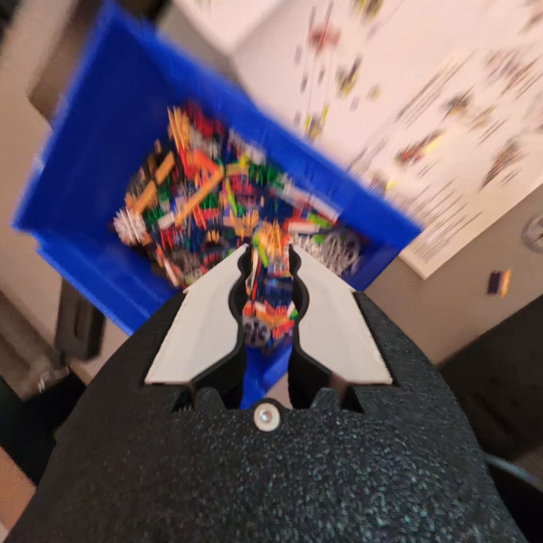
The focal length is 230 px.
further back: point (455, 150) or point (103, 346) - Point (103, 346).
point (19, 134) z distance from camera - 12.6 inches.
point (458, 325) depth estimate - 9.4 inches.
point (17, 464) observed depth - 10.4 inches.
